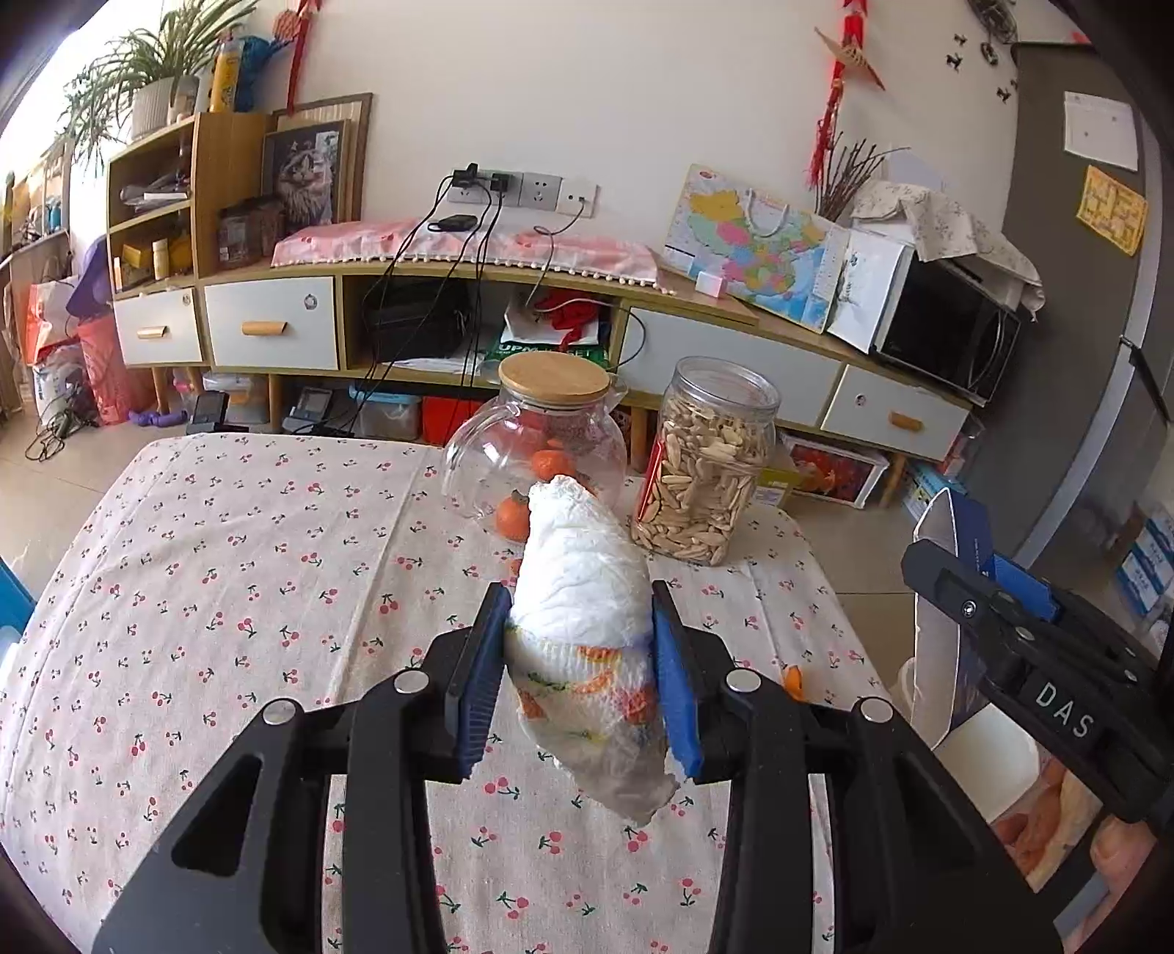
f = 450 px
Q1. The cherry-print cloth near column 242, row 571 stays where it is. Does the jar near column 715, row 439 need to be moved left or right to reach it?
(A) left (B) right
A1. A

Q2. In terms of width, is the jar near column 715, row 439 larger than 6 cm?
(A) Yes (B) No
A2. A

